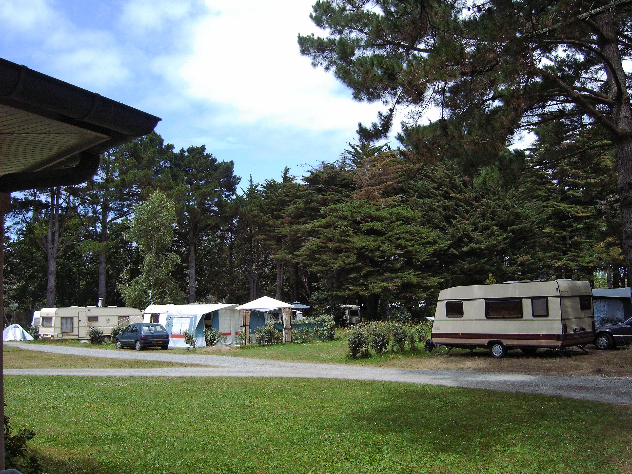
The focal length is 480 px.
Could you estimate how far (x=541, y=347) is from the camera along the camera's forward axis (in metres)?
14.7

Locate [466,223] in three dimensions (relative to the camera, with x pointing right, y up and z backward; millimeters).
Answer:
(10476, 968, -33406)

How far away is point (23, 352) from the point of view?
72.0 ft

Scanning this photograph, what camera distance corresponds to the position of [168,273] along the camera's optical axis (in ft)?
130

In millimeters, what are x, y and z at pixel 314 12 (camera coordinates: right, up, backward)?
(-31, 5100, -10922)

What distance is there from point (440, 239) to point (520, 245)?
574 cm

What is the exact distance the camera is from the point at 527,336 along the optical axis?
14.9 metres

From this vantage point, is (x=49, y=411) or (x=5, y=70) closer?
(x=5, y=70)

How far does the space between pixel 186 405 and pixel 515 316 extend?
1102cm

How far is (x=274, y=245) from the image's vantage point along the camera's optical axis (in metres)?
41.8

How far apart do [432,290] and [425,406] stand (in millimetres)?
24467

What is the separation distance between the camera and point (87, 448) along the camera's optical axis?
5480mm

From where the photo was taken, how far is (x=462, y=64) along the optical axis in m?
9.43

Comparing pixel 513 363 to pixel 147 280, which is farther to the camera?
pixel 147 280

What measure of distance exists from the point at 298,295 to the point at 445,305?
97.3 ft

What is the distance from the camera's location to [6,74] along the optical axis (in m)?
2.13

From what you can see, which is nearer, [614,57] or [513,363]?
[614,57]

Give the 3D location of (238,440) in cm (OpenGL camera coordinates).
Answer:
(-95, -250, -592)

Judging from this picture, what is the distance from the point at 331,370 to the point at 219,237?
124ft

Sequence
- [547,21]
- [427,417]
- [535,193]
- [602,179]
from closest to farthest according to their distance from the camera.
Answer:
[427,417], [547,21], [602,179], [535,193]

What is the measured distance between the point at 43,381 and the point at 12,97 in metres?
11.8

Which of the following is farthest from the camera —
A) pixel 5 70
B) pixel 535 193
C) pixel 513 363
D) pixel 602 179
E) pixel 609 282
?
pixel 609 282

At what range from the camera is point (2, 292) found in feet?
11.6
